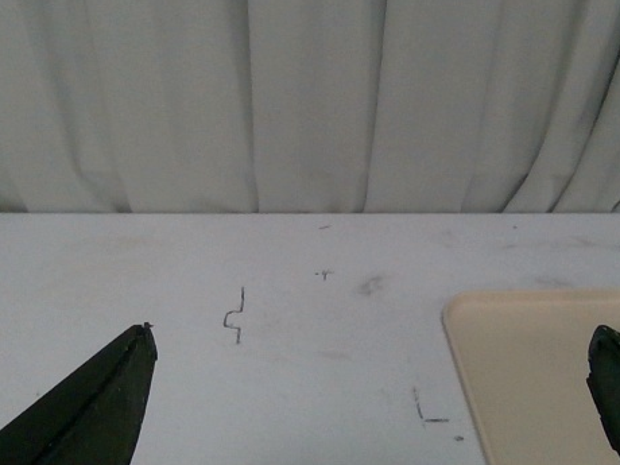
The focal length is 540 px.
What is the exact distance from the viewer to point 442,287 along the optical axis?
1.654 ft

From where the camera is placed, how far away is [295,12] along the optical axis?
1.461 ft

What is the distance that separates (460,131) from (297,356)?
0.27 meters

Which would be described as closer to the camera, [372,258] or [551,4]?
[551,4]

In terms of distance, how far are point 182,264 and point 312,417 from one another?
0.22 meters

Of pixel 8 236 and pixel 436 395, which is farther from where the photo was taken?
pixel 8 236

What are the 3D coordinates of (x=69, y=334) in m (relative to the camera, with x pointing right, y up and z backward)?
(-0.201, -0.085, -0.453)

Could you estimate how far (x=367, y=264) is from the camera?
1.748 ft

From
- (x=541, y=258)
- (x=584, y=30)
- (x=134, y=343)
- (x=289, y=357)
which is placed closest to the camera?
(x=134, y=343)

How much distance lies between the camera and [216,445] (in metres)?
0.37

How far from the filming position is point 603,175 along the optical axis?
56.9 cm

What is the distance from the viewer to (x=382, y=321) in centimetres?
46.6

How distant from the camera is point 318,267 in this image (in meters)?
0.53

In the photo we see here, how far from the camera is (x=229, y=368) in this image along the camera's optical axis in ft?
1.39

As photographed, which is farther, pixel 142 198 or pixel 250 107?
pixel 142 198

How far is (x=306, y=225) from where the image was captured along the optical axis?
1.935 ft

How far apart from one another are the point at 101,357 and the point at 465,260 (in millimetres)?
489

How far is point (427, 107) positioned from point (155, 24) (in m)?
0.26

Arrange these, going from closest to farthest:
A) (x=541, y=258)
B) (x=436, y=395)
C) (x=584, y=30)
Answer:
(x=436, y=395)
(x=584, y=30)
(x=541, y=258)

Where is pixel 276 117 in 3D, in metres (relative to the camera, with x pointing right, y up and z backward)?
(-0.031, 0.109, -0.509)

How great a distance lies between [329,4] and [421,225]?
0.26 m

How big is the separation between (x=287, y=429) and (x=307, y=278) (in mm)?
166

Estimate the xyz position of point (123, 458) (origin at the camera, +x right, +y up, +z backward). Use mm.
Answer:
(-31, -37, -90)
